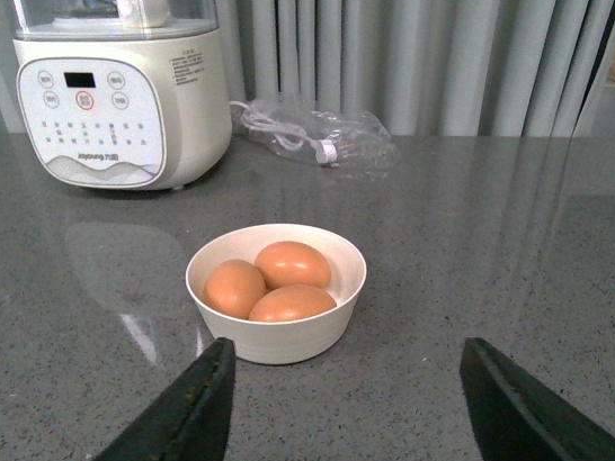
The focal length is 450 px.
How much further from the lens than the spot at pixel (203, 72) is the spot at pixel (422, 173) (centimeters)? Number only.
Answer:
9.2
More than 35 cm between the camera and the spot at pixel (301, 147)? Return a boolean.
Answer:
true
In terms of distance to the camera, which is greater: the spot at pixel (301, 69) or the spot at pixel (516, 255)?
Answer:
spot at pixel (301, 69)
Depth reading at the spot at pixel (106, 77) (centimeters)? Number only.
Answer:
42.3
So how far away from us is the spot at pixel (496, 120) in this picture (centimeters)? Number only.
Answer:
73.8
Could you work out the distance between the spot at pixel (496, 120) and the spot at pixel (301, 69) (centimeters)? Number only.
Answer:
32.7
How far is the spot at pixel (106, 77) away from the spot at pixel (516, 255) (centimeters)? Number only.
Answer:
40.9
